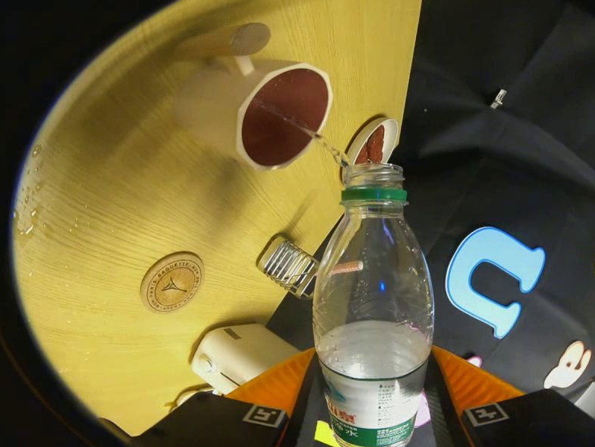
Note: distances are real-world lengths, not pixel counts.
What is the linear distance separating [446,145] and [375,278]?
0.86m

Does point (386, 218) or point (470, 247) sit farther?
point (470, 247)

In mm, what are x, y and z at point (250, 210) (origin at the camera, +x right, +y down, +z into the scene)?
(-72, -24, 376)

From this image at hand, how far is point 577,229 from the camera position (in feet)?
1.47

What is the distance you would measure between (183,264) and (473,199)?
76.8cm

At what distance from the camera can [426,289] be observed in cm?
9.3

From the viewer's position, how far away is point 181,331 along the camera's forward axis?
0.34m

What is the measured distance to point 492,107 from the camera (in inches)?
23.81

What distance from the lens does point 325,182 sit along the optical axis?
0.51m

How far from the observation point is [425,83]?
28.16 inches

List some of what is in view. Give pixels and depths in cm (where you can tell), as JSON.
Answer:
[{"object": "thin stream", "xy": [316, 137]}, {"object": "table", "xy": [111, 204]}, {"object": "bottle", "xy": [373, 319], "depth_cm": 8.9}]

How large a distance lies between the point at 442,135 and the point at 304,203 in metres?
0.62

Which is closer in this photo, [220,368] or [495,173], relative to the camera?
[220,368]

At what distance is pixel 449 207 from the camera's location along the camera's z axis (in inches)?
24.96

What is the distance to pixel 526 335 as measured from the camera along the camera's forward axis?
0.42 m

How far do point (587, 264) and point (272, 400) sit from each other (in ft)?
3.39

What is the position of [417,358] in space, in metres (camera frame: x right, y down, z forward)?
(0.048, 0.068, 0.084)

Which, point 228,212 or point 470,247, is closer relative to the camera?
point 228,212
